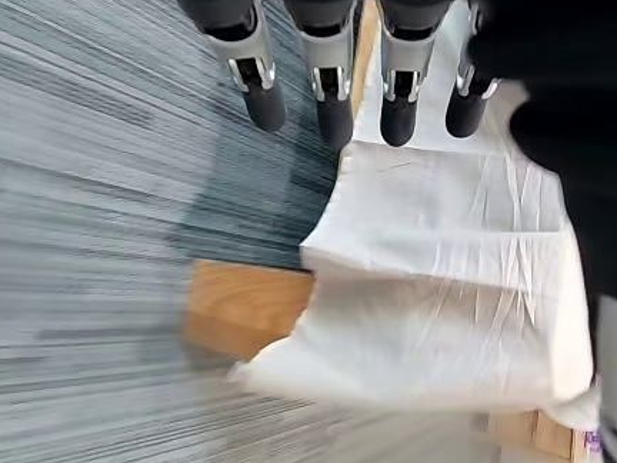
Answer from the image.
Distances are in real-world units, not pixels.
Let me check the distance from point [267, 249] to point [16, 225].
0.371 meters
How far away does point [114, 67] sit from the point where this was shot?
0.598 meters
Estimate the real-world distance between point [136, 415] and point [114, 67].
0.467 meters
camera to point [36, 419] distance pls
0.573 meters
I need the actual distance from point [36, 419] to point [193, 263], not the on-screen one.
0.258 meters
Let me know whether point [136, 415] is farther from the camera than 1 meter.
no
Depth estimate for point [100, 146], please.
0.595 meters
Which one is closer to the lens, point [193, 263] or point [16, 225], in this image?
point [16, 225]
